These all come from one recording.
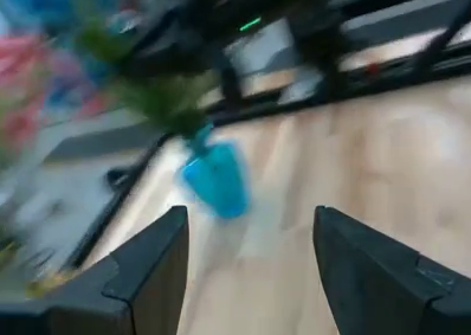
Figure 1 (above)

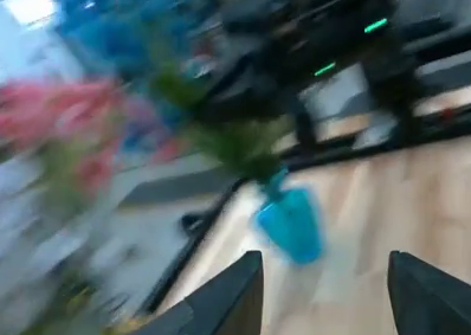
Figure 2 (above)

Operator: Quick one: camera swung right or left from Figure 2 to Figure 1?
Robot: right
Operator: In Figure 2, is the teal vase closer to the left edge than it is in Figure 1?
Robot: no
